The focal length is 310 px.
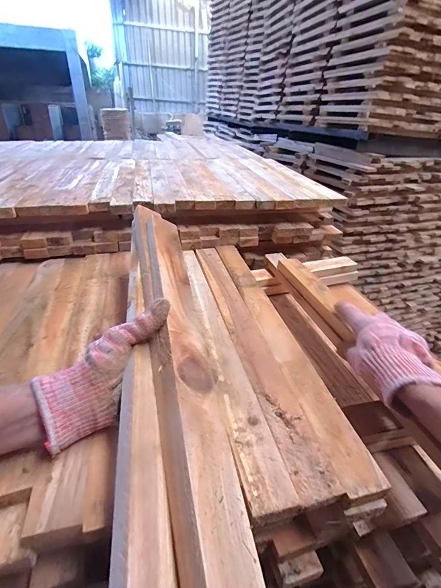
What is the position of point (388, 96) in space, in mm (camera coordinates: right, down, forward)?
(867, -1016, 1612)

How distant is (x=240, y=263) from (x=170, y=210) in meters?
0.176

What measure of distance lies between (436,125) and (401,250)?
73.3 centimetres

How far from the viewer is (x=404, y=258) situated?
2.122 meters

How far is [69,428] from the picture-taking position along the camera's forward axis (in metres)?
0.269

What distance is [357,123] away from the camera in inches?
65.99

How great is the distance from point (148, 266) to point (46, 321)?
7.08 inches

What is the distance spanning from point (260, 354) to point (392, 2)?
6.510 ft

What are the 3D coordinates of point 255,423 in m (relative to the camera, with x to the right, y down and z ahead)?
(0.035, 0.130, 0.313)

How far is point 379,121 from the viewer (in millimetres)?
1648

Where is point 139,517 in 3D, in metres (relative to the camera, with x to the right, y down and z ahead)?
(-0.053, 0.147, 0.206)

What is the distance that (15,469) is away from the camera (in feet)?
0.883

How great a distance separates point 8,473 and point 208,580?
0.643ft

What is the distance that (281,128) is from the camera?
252.9 cm

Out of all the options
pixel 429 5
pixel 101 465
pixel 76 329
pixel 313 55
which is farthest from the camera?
pixel 313 55

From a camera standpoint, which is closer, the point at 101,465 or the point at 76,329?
the point at 101,465

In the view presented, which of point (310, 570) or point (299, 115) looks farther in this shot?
point (299, 115)

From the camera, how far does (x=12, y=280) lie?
1.802 ft

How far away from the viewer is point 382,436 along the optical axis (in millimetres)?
363

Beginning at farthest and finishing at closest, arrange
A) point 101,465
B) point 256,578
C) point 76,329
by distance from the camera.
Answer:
point 76,329
point 101,465
point 256,578

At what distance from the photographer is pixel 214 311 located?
474mm

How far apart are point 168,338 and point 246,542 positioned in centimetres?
16.6
